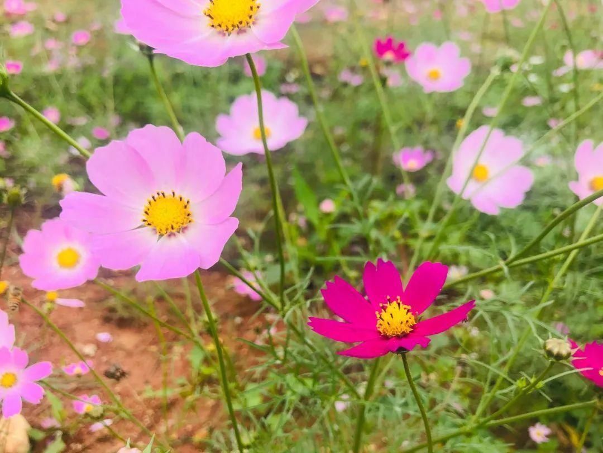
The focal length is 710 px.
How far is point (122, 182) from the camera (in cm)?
28.4
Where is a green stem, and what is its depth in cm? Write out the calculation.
Position in the image: (272, 179)
Edge pixels: (249, 53), (283, 306)
Span in the image = √((283 - 249)² + (306 - 53)²) = 255 px
True span ≈ 10.3 cm
Distance from the camera = focal length × true span / span in the image = 710 × 10.3 / 255 = 28.7 cm
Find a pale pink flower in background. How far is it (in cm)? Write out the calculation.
Position in the image: (158, 204)
Edge pixels: (62, 211), (238, 197)
Span in the image = √((238 - 62)² + (211 - 197)²) = 177 px
True span ≈ 6.9 cm
Distance from the camera = focal length × true span / span in the image = 710 × 6.9 / 177 = 27.7 cm
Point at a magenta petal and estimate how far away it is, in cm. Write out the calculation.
Position in the image: (341, 330)
Edge pixels: (307, 324), (378, 337)
Span in the image = √((378 - 307)² + (337 - 324)²) = 72 px
True span ≈ 2.8 cm
Distance from the camera = focal length × true span / span in the image = 710 × 2.8 / 72 = 27.6 cm
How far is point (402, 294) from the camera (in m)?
0.300
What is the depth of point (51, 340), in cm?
38.5
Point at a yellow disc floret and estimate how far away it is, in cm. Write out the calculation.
Position in the image: (167, 212)
Edge pixels: (144, 213), (191, 212)
Span in the image = √((191 - 144)² + (213 - 212)²) = 47 px
True span ≈ 1.9 cm
Distance from the camera = focal length × true span / span in the image = 710 × 1.9 / 47 = 28.7 cm
